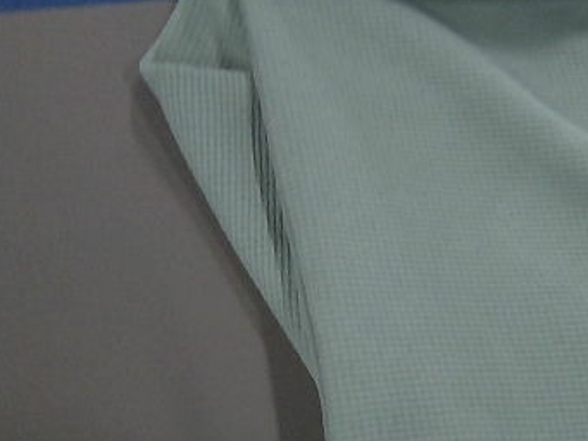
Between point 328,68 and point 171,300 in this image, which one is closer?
point 171,300

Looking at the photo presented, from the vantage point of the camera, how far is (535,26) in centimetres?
26.7

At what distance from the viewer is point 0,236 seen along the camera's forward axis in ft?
0.779

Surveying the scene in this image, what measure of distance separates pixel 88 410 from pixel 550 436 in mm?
131

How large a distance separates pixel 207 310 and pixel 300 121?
6.5 cm

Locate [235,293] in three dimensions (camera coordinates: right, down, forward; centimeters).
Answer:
(-1.7, 2.1, 23.5)

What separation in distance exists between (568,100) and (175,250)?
0.135 meters

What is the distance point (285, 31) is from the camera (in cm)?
26.0

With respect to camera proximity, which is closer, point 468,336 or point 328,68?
point 468,336

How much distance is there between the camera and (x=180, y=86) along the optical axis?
0.829 ft

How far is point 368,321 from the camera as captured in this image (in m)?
0.233

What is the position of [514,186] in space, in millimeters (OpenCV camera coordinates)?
(69, -11, 248)

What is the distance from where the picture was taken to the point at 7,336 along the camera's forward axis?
22.9cm

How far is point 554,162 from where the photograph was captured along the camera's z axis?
0.250 meters

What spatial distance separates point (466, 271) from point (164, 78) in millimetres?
109

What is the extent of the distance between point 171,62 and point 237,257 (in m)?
0.066

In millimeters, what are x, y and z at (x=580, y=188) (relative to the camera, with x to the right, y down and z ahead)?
(91, -10, 248)

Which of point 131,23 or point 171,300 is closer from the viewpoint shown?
point 171,300

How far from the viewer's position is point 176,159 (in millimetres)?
247

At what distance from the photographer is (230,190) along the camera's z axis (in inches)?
9.61

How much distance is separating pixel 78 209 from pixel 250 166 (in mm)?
51
